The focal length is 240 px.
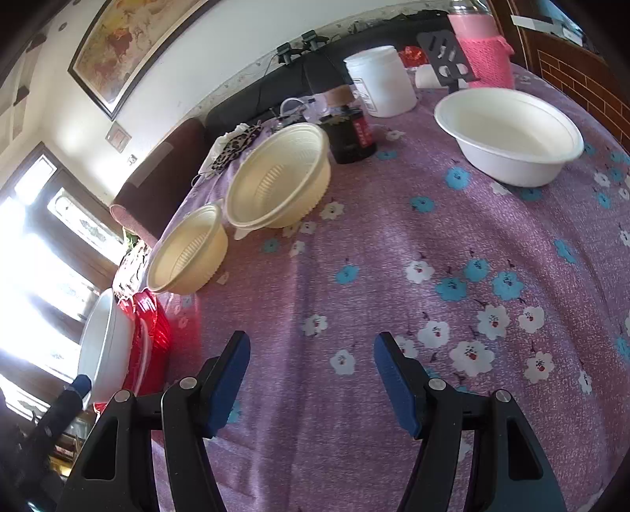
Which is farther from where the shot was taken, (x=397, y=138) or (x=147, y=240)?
(x=147, y=240)

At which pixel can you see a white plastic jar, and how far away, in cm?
[382,85], 25.0 cm

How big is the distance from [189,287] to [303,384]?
18.4 centimetres

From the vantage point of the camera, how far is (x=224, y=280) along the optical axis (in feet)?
0.88

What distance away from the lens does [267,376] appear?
174mm

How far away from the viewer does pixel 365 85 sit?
262mm

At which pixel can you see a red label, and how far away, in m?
(362, 131), 0.236 m

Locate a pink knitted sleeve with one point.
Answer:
(482, 47)

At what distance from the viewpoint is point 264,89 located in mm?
1127

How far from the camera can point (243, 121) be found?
4.214ft

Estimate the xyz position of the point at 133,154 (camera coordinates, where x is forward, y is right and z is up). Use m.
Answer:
(1.761, -1.821, 1.196)

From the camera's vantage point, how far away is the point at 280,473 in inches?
4.84

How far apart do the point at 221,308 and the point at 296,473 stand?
179 millimetres

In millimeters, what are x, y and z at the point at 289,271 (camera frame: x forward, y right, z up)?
(221, -20, 0)

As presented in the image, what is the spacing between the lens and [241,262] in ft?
0.88

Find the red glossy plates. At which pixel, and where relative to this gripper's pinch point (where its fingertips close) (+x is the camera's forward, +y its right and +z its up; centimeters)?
(147, 347), offset (6.9, -17.0, -4.1)

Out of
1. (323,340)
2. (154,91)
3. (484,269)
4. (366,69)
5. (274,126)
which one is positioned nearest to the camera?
(484,269)

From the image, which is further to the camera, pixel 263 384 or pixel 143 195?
pixel 143 195

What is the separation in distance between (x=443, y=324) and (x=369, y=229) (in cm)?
10.4

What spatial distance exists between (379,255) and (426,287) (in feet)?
0.16

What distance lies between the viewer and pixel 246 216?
0.27 m
